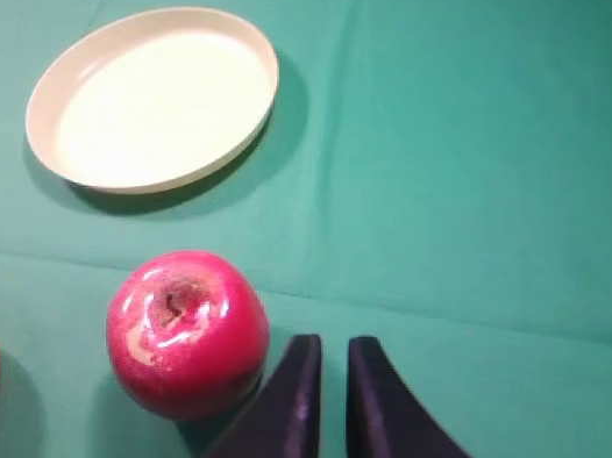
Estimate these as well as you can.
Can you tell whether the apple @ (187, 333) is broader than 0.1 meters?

no

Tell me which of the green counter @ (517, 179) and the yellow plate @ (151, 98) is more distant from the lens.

the yellow plate

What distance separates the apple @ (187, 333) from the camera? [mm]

255 millimeters, roughly.

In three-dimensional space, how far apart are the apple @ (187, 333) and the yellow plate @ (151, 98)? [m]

~0.248 meters

